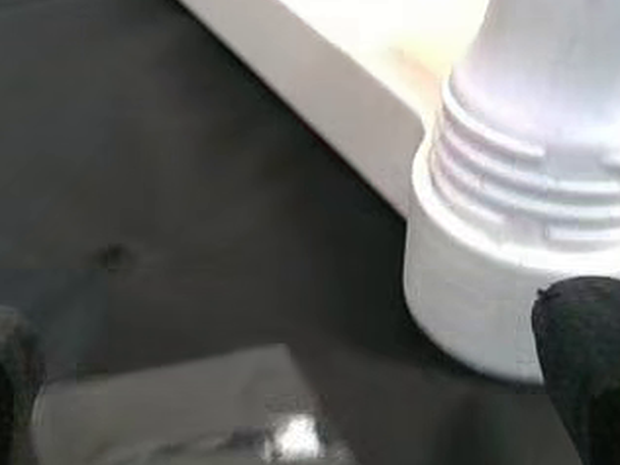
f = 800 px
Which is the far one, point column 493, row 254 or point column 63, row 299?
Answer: point column 63, row 299
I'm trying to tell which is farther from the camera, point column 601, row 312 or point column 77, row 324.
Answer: point column 77, row 324
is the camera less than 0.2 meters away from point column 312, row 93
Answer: No.
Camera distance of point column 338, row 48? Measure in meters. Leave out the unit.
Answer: 0.222
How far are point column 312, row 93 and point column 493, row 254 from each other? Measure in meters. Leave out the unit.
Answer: 0.102
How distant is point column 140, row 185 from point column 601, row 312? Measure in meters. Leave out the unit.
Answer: 0.174
